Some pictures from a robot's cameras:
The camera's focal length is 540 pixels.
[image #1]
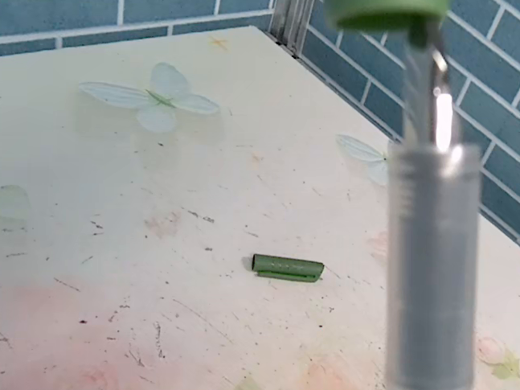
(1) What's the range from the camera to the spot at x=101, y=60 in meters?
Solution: About 0.608 m from the camera.
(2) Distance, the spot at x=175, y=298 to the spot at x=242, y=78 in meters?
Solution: About 0.305 m apart.
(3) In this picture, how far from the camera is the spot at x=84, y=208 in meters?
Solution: 0.463 m.
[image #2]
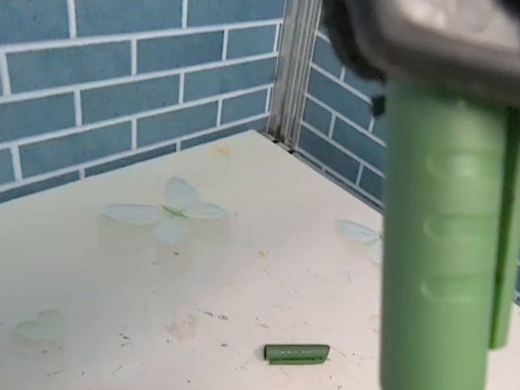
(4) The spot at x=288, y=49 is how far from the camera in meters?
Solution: It's about 0.785 m away.
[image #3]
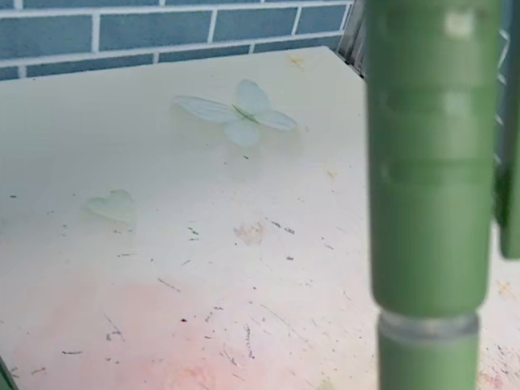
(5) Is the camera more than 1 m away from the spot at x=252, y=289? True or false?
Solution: False.
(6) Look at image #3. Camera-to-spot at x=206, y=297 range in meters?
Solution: About 0.422 m.
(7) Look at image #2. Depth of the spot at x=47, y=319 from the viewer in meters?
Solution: Somewhere near 0.491 m.
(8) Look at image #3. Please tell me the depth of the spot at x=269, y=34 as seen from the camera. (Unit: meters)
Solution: I'd estimate 0.711 m.
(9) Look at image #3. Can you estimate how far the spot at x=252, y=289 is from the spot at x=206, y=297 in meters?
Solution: I get 0.035 m.
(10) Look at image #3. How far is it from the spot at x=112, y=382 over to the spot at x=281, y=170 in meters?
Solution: 0.256 m
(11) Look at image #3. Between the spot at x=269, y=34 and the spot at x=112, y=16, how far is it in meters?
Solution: Estimated: 0.195 m.
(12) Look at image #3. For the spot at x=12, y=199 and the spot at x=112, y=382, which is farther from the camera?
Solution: That's the spot at x=12, y=199.
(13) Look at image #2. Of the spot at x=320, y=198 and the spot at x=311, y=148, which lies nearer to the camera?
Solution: That's the spot at x=320, y=198.
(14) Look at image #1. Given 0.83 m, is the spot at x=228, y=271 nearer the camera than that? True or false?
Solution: True.
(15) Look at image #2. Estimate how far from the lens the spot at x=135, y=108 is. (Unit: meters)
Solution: Looks like 0.670 m.
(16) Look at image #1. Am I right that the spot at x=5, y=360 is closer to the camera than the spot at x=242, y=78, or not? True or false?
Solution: True.
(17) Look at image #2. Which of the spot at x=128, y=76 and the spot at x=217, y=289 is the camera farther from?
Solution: Probably the spot at x=128, y=76.
